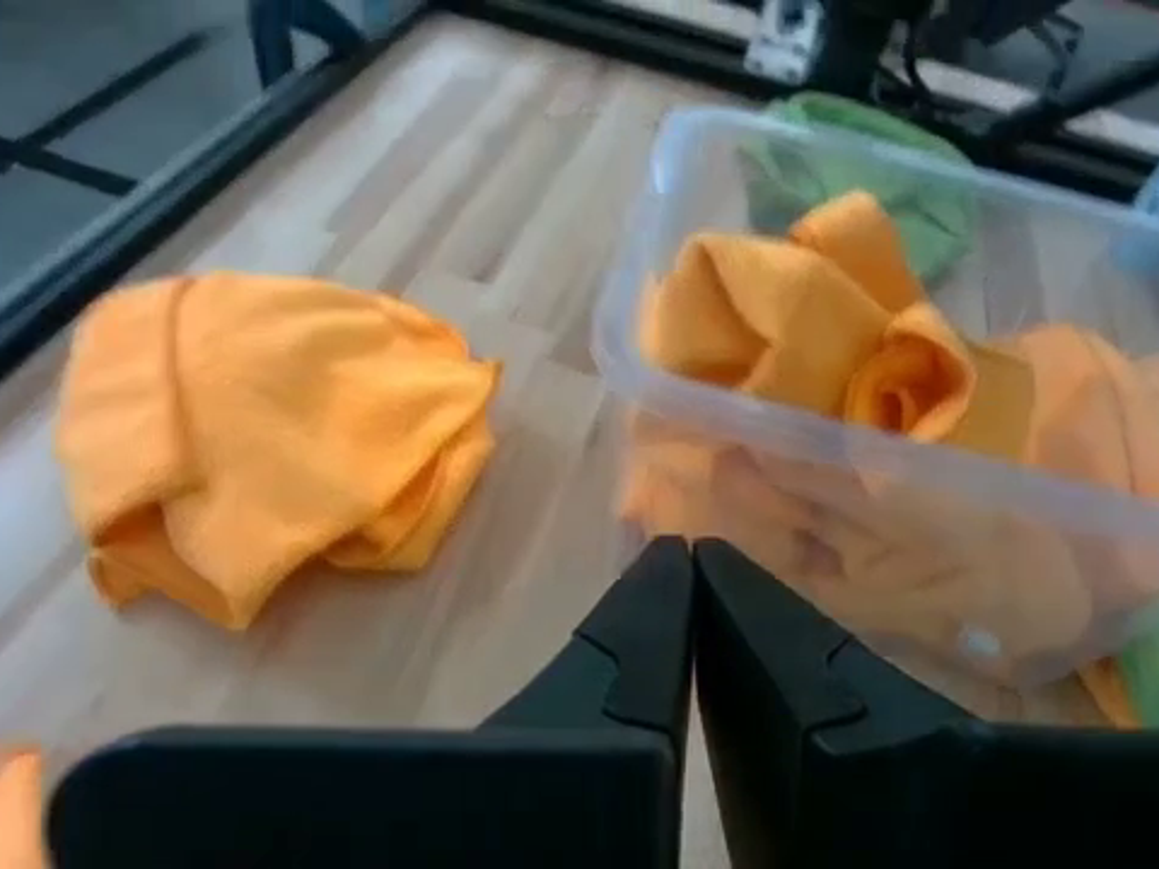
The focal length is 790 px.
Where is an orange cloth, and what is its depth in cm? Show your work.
Position in the image: (274, 435)
Edge pixels: (60, 434), (478, 472)
Apparent size = √((478 − 60)² + (472 − 434)²) = 420 px
Real size ≈ 17.2 cm
Depth = focal length × real size ÷ apparent size = 790 × 17.2 ÷ 420 = 32.4 cm
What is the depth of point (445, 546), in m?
0.360
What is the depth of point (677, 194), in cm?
31.9
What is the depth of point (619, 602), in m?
0.082
